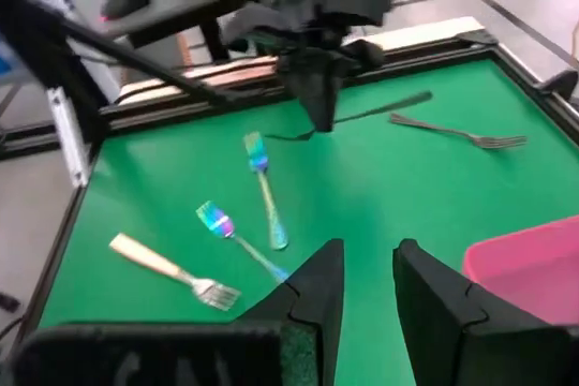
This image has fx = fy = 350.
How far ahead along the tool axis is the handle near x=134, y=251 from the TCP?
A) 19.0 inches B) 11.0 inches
B

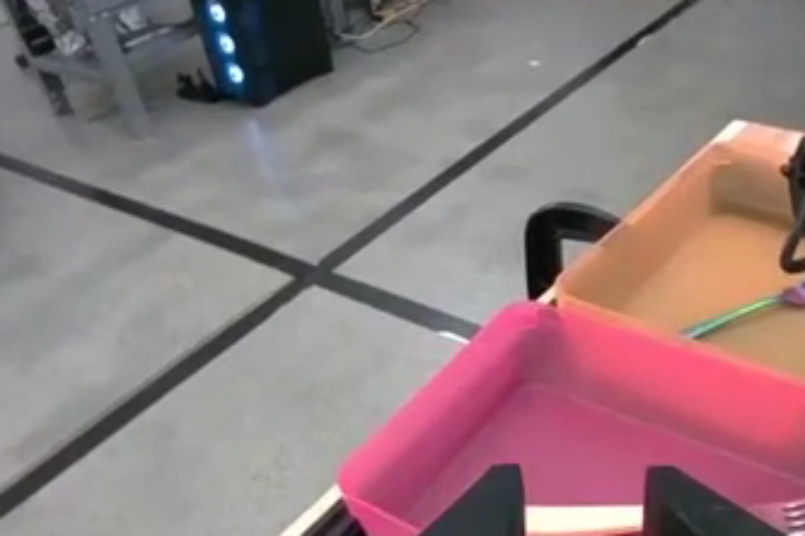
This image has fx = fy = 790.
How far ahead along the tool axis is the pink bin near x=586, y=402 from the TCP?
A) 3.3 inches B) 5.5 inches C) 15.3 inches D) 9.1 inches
C

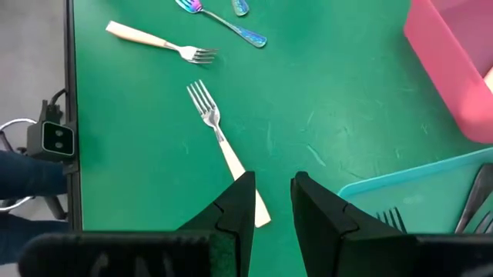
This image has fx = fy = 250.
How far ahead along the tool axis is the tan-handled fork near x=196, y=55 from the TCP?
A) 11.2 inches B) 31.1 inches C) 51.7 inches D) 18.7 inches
A

